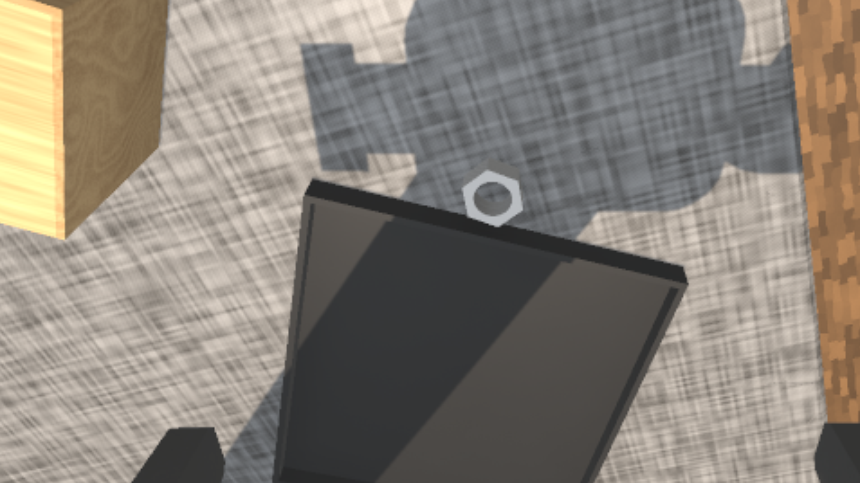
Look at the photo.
[request] In which direction and by how much should the end effector translate sideways to align with the block? Roughly is fine.
[reply] left 0.09 metres
[request] What's the distance from the claw tips to the nut? Roughly is fine.
[reply] 0.11 metres
[request] Compute the lateral displacement of the tray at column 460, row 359 from the center of the fingertips. Roughly is fine.
[reply] left 0.02 metres
[request] Measured only along the gripper's pointing direction, how far away from the fingertips is the tray? Roughly is fine.
[reply] 0.11 metres
[request] How far away along the pointing direction is the block from the gripper fingertips? Roughly is fine.
[reply] 0.06 metres
